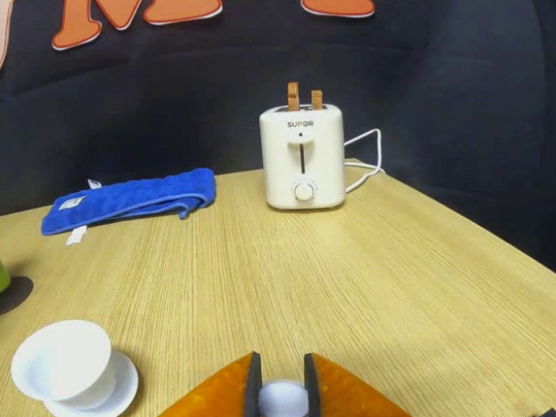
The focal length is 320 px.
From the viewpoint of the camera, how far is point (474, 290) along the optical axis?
0.808 feet

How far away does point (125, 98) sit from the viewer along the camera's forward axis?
0.573 metres

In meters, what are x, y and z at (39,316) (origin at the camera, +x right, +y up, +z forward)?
(-0.260, -0.129, 0.244)

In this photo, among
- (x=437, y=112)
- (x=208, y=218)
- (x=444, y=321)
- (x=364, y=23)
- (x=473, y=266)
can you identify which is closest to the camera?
(x=444, y=321)

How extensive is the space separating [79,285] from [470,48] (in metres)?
0.895

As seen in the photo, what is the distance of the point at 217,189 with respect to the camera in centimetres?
64.0

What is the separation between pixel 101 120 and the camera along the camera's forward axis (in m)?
0.583

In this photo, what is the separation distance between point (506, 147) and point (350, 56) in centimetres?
42.4

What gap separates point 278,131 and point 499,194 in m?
0.547

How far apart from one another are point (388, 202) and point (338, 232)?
0.146m

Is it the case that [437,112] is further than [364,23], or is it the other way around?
[437,112]

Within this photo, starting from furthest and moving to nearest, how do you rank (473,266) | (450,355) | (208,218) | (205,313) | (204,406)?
(208,218) → (473,266) → (205,313) → (450,355) → (204,406)

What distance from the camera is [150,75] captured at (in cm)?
56.0

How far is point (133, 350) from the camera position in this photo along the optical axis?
21.0 centimetres

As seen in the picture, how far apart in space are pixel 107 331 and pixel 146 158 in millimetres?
516

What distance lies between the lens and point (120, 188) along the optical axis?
58.7cm

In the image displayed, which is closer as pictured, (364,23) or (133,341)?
(133,341)

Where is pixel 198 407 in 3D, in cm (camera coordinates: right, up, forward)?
(-2.9, -8.2, 8.9)

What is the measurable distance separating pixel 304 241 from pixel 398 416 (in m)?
0.310

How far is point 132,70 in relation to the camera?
544 mm

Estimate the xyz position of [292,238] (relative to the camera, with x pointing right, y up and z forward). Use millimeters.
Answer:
(19, -43, 400)

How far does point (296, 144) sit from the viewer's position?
0.442m

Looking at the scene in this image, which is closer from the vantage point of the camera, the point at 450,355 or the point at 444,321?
the point at 450,355
